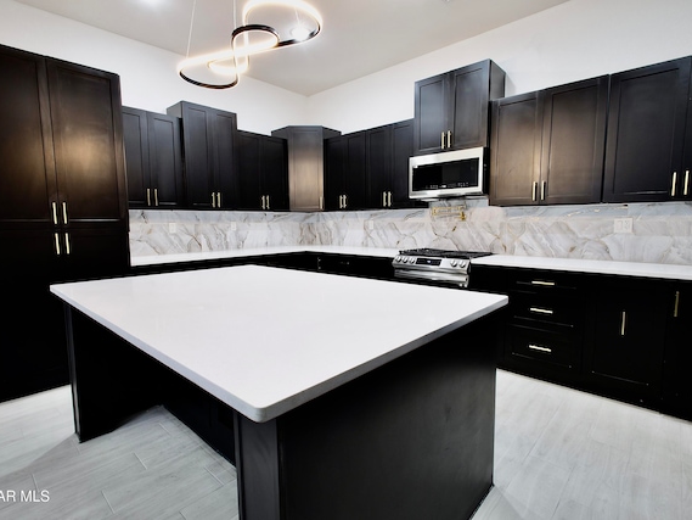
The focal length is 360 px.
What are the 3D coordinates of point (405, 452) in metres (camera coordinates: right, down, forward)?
(0.18, 0.57, 1.07)

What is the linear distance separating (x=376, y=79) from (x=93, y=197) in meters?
3.37

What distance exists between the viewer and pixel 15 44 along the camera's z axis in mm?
3019

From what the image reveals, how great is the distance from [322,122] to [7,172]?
3601mm

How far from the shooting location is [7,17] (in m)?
2.97

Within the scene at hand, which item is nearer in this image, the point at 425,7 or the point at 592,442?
the point at 592,442

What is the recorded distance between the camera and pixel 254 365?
30.8 inches

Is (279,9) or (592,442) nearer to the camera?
(592,442)

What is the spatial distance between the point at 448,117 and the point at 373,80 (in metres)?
1.56

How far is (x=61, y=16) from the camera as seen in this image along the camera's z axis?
320cm

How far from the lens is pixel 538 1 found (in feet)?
9.82

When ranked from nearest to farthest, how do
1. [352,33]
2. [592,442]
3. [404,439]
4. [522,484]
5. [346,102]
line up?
[404,439], [522,484], [592,442], [352,33], [346,102]

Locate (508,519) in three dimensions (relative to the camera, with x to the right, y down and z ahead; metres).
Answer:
(0.68, 1.07, 1.47)

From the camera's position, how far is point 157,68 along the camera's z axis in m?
3.80

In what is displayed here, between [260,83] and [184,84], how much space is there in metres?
1.04

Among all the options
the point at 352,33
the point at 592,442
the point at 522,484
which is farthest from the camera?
the point at 352,33

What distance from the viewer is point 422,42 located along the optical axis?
145 inches

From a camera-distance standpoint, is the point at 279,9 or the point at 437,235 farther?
the point at 437,235

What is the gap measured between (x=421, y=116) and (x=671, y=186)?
83.4 inches

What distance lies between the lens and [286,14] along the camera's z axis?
3.17m

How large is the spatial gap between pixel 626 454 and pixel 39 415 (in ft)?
11.6

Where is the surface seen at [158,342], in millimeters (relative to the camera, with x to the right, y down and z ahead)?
(-491, 217, 953)

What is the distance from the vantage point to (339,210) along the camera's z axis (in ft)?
14.8
